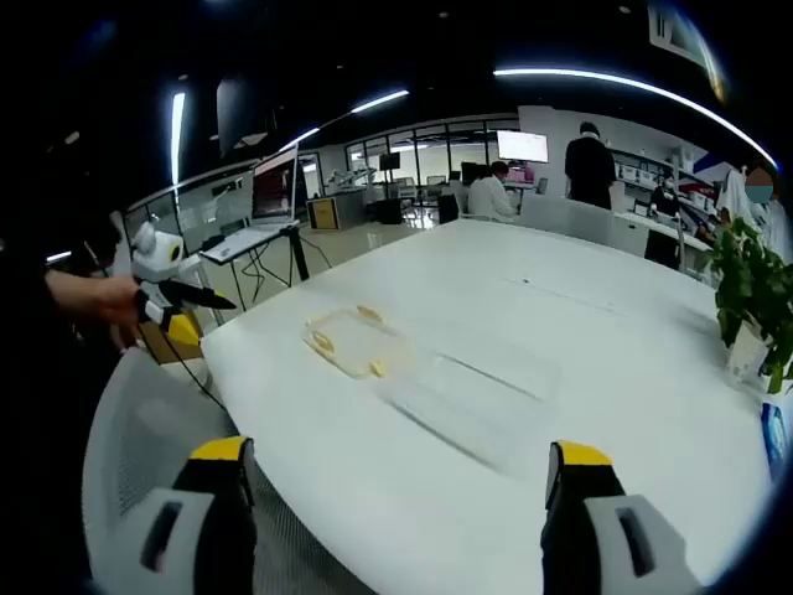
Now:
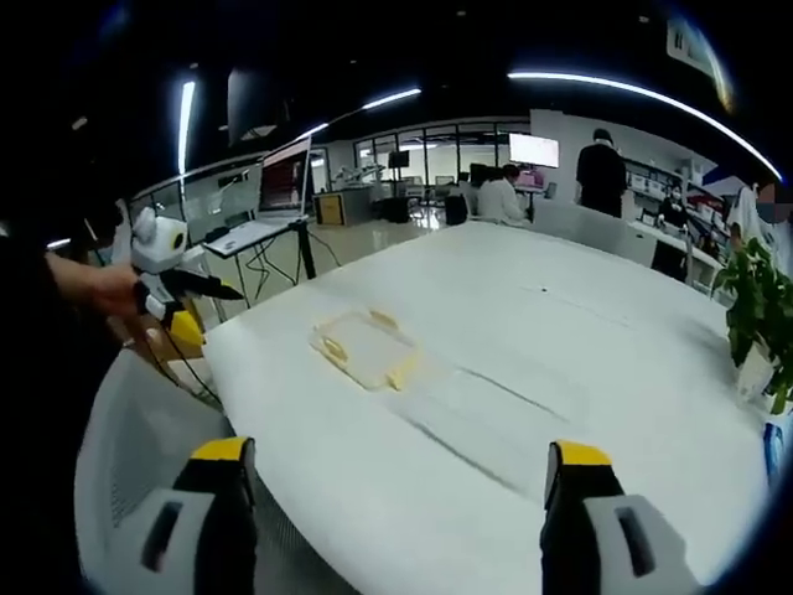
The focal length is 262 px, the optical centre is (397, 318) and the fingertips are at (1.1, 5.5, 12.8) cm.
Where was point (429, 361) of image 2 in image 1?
[413, 350]
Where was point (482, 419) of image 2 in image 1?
[461, 402]
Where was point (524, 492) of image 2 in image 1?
[500, 468]
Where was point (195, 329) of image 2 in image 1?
[191, 331]
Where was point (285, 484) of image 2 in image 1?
[286, 481]
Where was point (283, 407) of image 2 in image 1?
[276, 398]
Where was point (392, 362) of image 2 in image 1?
[376, 352]
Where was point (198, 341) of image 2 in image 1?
[196, 342]
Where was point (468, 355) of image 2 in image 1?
[452, 343]
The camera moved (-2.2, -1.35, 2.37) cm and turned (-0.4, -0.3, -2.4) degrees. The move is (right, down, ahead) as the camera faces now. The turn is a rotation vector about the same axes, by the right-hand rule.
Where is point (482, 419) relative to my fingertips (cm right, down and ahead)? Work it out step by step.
In image 1: (461, 402)
Lens distortion: too large to triangulate
Depth by eye ≈ 26.6 cm
Right of the camera ≈ 9.5 cm
Down from the camera ≈ 11.3 cm
Offset = (right, down, depth) - fingertips = (9.5, 11.3, 26.6) - (1.1, 5.5, 12.8) = (8.4, 5.8, 13.8) cm
Between the fingers? no
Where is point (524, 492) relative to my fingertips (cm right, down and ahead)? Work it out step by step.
In image 1: (500, 468)
Lens distortion: too large to triangulate
Depth by eye ≈ 18.3 cm
Right of the camera ≈ 11.9 cm
Down from the camera ≈ 16.3 cm
Offset = (right, down, depth) - fingertips = (11.9, 16.3, 18.3) - (1.1, 5.5, 12.8) = (10.8, 10.8, 5.5) cm
Between the fingers? no
